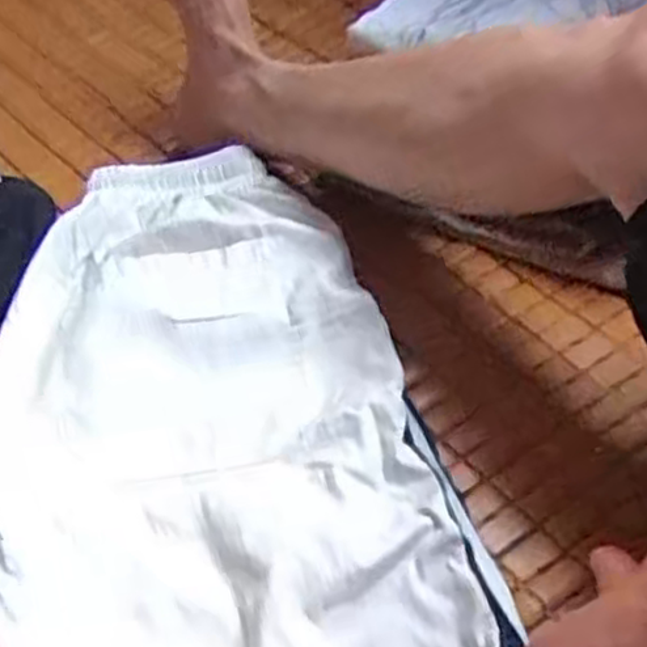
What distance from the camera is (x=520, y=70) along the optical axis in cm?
53.0

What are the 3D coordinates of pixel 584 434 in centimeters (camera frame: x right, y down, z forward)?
(15.9, 7.0, 57.8)

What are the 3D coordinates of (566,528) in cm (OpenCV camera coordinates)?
(13.8, 11.8, 52.9)

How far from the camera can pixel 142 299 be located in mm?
603

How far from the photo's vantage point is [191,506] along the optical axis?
523mm

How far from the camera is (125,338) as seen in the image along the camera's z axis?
23.02 inches

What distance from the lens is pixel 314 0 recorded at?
3.075 feet

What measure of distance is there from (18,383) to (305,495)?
200 mm

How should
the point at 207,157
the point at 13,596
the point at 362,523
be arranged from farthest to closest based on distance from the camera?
the point at 207,157 → the point at 362,523 → the point at 13,596

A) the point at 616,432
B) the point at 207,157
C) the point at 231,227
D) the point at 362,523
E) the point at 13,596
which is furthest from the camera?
the point at 207,157

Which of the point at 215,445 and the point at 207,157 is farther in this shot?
the point at 207,157

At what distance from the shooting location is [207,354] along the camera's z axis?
0.586 m

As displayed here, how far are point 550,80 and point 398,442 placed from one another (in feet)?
0.687

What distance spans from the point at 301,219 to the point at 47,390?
221mm

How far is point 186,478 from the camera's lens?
53.4 cm

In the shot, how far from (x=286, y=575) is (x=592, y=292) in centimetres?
31.3

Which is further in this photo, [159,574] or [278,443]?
[278,443]

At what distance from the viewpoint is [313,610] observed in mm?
474

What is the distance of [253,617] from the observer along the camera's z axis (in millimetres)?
469

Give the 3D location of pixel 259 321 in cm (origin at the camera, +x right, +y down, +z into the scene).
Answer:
(-4.2, -0.1, 59.7)

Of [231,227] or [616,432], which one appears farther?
[231,227]

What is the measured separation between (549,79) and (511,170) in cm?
4.9

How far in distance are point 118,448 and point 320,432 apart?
0.124 metres
